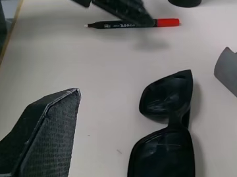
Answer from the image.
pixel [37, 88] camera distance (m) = 0.276
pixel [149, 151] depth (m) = 0.197
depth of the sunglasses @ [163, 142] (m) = 0.197
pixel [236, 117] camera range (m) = 0.236
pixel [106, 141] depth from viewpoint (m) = 0.223
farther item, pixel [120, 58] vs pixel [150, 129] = pixel [120, 58]
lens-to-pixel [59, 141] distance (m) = 0.081
